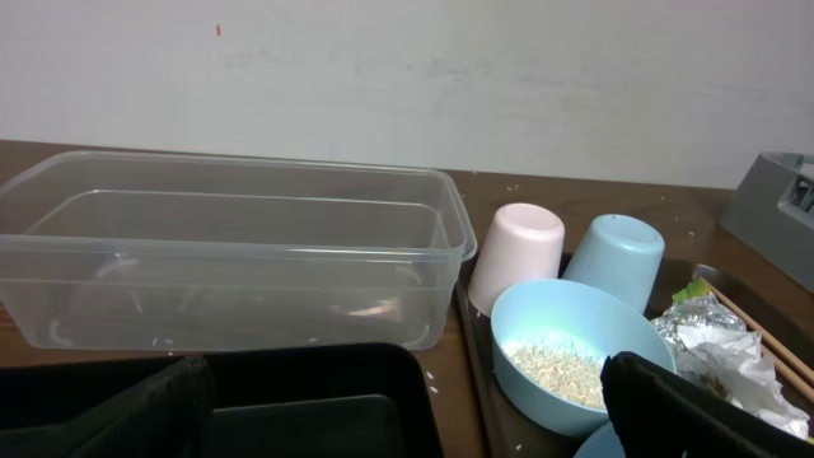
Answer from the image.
Left or right of the claw is the bowl at column 561, row 311?
Answer: right
Which way is the light-blue cup at column 614, row 262 from the fingertips, left or right, and how far?
Answer: right by 6.3 inches
How far in the gripper's pointing direction does the bowl at column 561, row 311 lie beyond the fingertips?
Answer: roughly 7.6 inches
